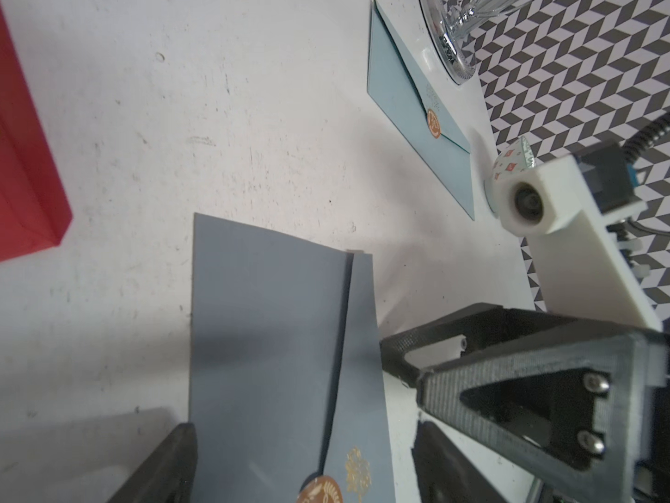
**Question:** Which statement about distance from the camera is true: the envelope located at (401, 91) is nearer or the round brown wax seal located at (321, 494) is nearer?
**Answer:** The round brown wax seal is nearer.

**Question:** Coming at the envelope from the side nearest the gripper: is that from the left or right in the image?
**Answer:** Left.

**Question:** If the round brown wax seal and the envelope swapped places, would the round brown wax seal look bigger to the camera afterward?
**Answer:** No.

